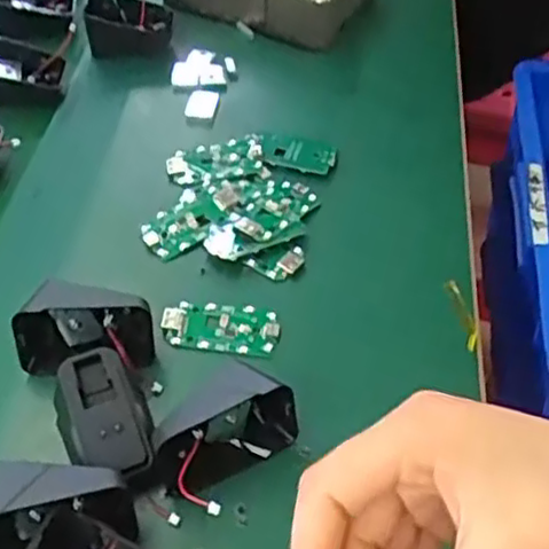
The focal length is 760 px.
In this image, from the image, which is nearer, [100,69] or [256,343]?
[256,343]

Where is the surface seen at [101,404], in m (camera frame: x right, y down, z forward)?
(-0.082, 0.061, 0.365)

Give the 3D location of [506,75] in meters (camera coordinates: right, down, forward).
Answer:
(0.302, -0.260, 0.985)

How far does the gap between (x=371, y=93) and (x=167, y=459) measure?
1.145 ft

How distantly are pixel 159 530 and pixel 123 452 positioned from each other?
0.040 meters

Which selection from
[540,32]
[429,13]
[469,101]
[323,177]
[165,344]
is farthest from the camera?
[469,101]

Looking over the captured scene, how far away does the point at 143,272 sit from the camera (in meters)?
0.462

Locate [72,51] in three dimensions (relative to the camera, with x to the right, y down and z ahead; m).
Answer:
(-0.165, -0.182, 0.617)

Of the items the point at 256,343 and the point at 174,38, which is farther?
the point at 174,38

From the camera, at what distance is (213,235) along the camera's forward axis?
1.533 ft

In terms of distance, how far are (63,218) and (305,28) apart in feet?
0.858

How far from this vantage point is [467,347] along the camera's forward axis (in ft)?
1.383

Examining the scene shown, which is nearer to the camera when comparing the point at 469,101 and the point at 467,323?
the point at 467,323

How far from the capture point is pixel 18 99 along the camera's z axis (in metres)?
0.575

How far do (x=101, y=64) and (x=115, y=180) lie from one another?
0.133 meters

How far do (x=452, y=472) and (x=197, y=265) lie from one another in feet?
0.836

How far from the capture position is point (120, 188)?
512 millimetres

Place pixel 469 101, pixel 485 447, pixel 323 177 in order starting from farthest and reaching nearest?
1. pixel 469 101
2. pixel 323 177
3. pixel 485 447

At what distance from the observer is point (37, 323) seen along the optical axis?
39.6cm

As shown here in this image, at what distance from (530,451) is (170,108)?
1.332 ft

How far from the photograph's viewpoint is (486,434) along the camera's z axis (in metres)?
0.235

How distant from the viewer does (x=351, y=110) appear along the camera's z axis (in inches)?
22.71

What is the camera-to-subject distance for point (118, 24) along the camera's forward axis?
1.900ft
